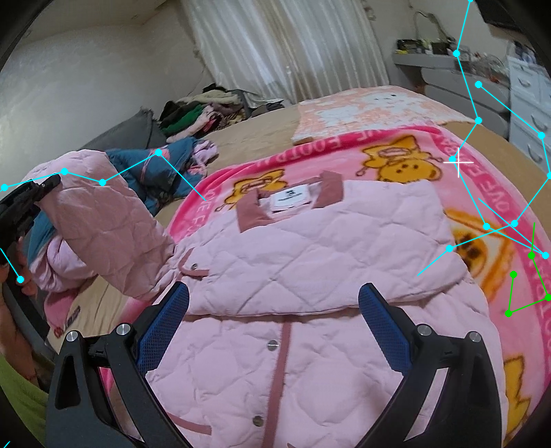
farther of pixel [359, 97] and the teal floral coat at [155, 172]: pixel [359, 97]
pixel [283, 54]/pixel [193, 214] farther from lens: pixel [283, 54]
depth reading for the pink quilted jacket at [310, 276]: 24.8cm
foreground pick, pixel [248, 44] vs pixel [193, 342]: pixel [193, 342]
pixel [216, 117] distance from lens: 186.6cm
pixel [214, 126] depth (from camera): 185.1cm
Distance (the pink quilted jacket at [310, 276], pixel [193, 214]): 49.1cm
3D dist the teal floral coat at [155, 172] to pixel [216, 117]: 143.2cm
